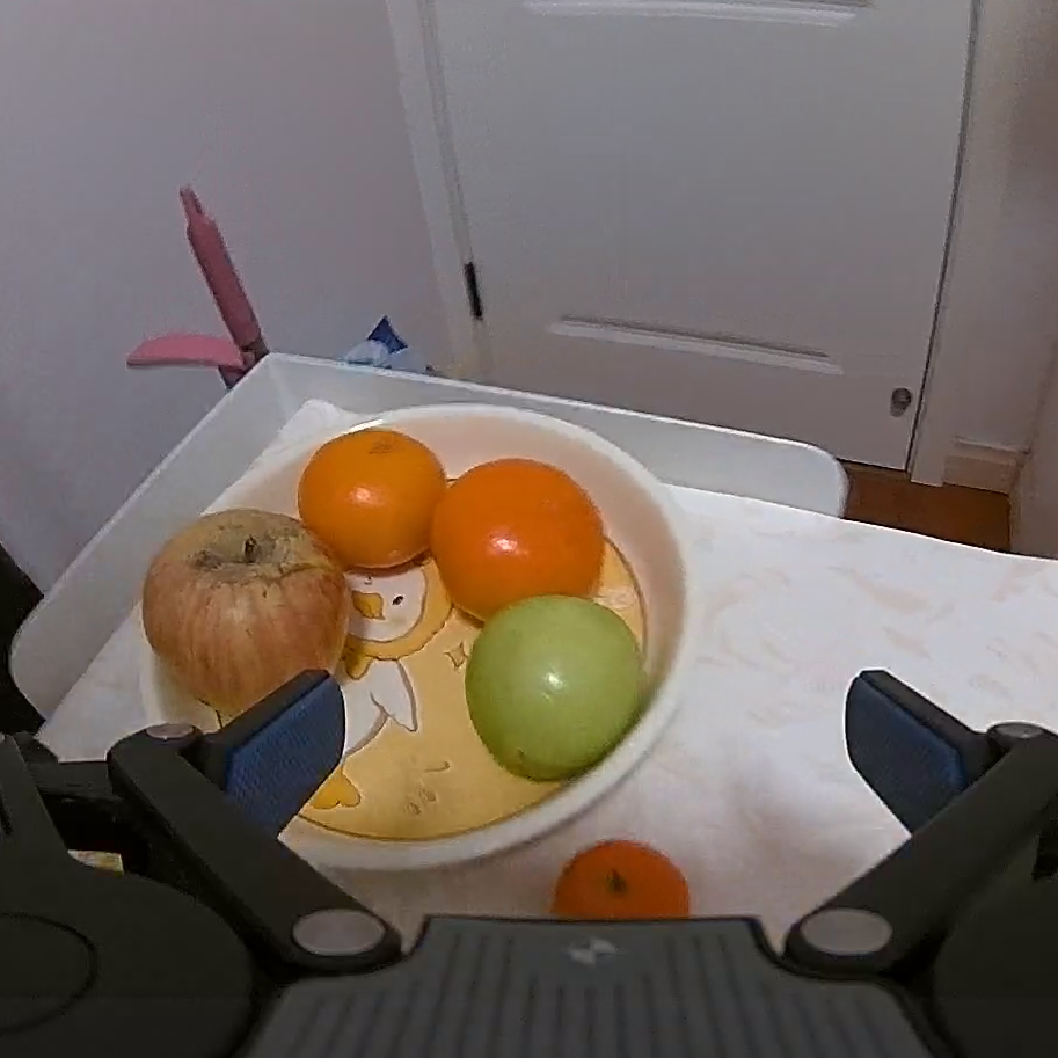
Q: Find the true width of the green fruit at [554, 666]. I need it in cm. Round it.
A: I'd say 5 cm.
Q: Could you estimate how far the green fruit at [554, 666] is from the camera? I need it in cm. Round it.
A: Estimated at 24 cm.
